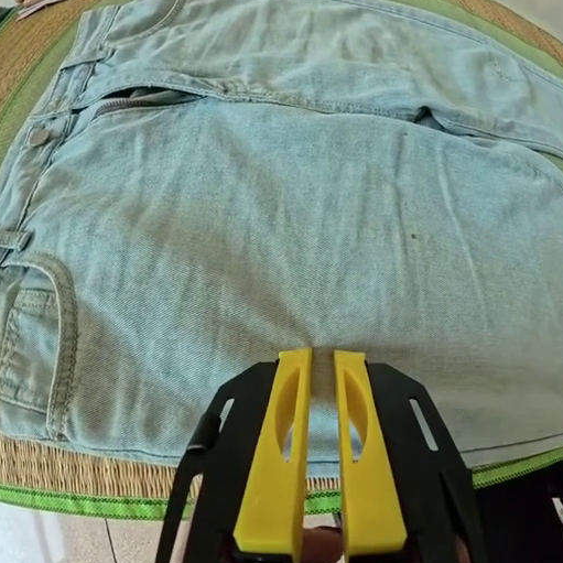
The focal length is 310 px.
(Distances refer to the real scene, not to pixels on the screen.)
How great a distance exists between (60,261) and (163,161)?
0.107 metres

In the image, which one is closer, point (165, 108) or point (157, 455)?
point (157, 455)

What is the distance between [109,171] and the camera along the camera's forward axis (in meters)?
0.228

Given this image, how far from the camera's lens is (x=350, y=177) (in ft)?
0.758

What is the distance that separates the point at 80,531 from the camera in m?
0.581

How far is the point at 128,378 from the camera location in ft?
0.520

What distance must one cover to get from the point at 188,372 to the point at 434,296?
15.9cm

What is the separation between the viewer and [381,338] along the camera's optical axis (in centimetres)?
17.4

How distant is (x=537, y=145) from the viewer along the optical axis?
0.310m

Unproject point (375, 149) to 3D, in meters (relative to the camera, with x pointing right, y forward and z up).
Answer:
(0.073, 0.243, 0.112)

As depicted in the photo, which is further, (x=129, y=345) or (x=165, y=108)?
(x=165, y=108)

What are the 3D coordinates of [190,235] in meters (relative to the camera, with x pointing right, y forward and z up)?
(-0.060, 0.204, 0.032)

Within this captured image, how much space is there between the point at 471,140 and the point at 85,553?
1206mm

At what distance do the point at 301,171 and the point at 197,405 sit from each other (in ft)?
0.579

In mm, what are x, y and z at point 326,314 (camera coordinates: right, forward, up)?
(26, 179, -19)

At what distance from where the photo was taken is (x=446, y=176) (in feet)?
0.783

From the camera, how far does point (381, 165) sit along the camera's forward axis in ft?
0.783

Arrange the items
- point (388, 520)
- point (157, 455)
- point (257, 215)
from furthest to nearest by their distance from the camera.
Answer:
point (257, 215) > point (157, 455) > point (388, 520)

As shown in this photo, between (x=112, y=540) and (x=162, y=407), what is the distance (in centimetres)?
84.7

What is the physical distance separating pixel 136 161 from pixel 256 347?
18.3 centimetres

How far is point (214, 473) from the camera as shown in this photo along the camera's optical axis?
0.068m

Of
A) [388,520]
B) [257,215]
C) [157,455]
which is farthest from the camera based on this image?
[257,215]

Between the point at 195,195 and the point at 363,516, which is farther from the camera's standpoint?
the point at 195,195
